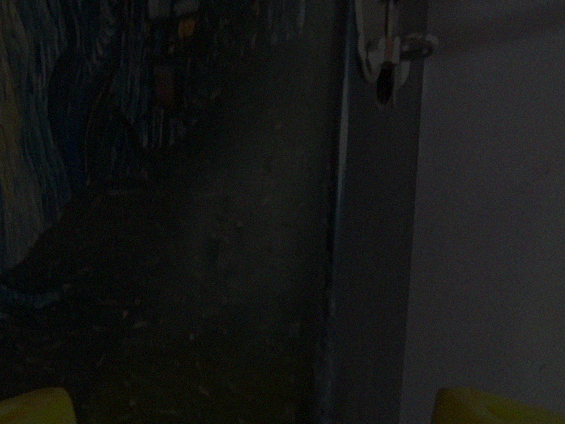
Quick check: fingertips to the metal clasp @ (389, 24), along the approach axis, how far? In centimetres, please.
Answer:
0.6 centimeters
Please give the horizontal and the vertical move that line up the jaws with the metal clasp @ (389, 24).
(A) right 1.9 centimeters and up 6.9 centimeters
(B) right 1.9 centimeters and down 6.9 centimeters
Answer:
(A)
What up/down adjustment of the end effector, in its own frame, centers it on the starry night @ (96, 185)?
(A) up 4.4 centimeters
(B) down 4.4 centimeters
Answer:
(A)
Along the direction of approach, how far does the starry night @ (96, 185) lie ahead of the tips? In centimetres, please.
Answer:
0.9 centimeters
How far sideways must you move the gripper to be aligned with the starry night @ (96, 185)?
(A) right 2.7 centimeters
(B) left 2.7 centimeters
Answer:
(B)
